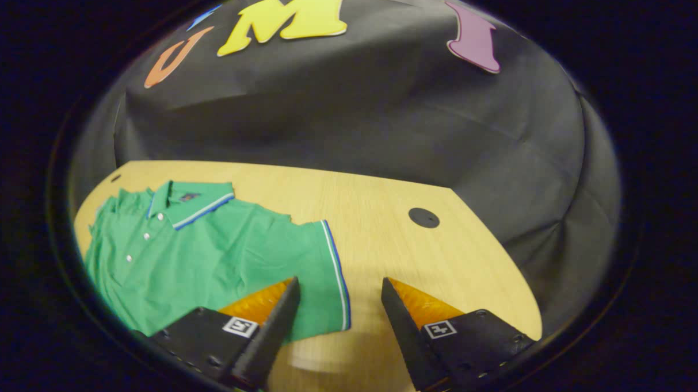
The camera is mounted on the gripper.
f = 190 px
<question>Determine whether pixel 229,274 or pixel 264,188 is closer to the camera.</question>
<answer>pixel 229,274</answer>
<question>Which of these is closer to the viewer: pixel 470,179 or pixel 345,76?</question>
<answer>pixel 345,76</answer>
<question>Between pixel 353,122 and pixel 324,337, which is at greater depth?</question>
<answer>pixel 353,122</answer>
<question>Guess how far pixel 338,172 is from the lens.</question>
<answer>433 millimeters</answer>
